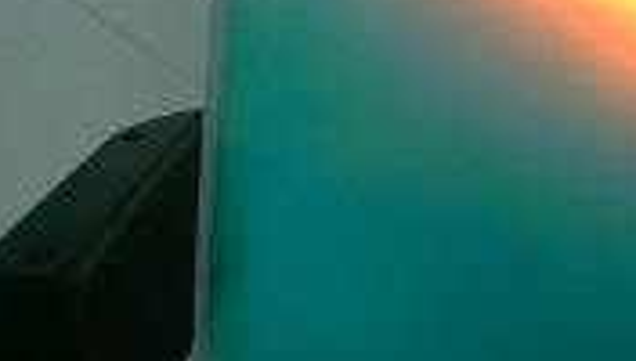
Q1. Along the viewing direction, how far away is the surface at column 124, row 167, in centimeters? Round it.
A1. approx. 8 cm

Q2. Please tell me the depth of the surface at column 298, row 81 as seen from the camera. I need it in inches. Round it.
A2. approx. 3 in

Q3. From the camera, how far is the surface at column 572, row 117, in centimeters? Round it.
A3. approx. 8 cm

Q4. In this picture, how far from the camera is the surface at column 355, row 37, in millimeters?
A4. approx. 82 mm

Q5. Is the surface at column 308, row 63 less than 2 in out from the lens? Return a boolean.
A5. false

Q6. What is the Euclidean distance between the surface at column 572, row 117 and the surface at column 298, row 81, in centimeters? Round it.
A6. approx. 3 cm

